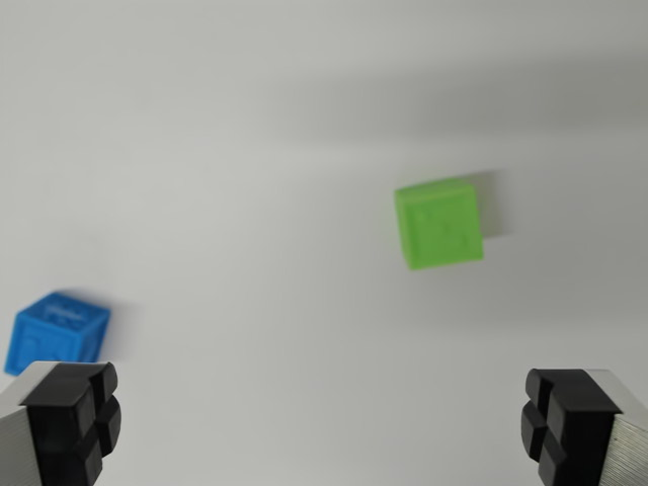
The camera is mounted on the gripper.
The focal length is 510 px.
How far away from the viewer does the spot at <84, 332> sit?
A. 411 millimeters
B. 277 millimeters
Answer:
A
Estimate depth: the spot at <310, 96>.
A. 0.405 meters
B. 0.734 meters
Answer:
A
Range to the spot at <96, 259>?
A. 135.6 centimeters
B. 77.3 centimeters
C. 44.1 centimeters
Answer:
C
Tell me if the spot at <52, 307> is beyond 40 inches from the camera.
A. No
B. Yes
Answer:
A
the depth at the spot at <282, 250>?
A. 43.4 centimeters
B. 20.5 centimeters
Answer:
A
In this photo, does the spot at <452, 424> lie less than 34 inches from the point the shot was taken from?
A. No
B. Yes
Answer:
B
